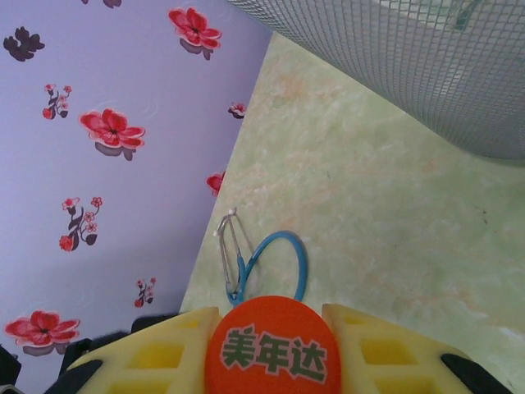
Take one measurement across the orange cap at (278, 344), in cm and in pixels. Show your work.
Physical size: about 2.7 cm
Endpoints: (208, 344), (336, 344)
Size in the image = 336 - 208 = 128 px
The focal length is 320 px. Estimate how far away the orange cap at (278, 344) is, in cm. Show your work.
Depth = focal length * physical size / size in the image = 320 * 2.7 / 128 = 6.8 cm
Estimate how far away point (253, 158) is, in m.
0.58
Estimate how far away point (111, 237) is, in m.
0.64
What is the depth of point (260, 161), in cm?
56.1
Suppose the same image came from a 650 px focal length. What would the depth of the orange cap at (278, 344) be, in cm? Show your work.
Depth = focal length * physical size / size in the image = 650 * 2.7 / 128 = 13.7 cm
